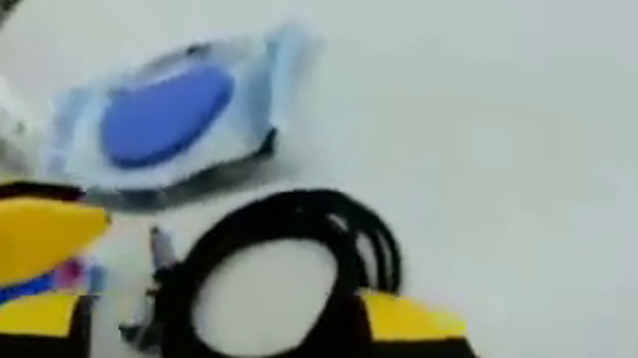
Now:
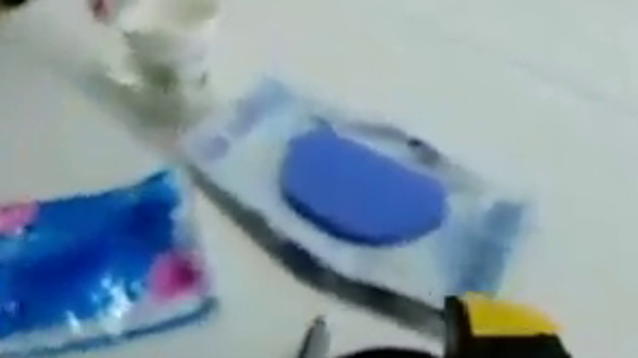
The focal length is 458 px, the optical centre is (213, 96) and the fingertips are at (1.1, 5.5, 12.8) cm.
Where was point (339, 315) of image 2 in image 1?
[177, 217]
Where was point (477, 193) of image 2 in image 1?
[251, 50]
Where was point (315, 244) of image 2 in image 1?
[142, 180]
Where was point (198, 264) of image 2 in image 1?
[75, 254]
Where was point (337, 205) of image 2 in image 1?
[149, 141]
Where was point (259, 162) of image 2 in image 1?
[87, 152]
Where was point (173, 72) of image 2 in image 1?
out of view
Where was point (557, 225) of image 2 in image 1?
[335, 27]
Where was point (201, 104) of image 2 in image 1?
[32, 144]
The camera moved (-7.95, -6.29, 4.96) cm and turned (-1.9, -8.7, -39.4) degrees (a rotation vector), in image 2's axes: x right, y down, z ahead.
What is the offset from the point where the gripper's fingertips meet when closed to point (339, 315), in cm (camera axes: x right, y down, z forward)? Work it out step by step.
In image 1: (177, 217)
Lens distortion: too large to triangulate
Depth: about 20.5 cm
Right of the camera: about 6.3 cm
Down from the camera: about 11.0 cm
Offset = (right, down, depth) - fingertips = (6.3, 11.0, 20.5) - (1.1, 5.5, 12.8) = (5.2, 5.5, 7.7) cm
Is that point where the fingertips would close? no
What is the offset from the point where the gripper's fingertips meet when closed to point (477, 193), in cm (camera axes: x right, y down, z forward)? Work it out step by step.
In image 1: (251, 50)
Lens distortion: too large to triangulate
Depth: about 24.5 cm
Right of the camera: about 16.3 cm
Down from the camera: about 6.0 cm
Offset = (right, down, depth) - fingertips = (16.3, 6.0, 24.5) - (1.1, 5.5, 12.8) = (15.2, 0.5, 11.7) cm
Is that point where the fingertips would close? no
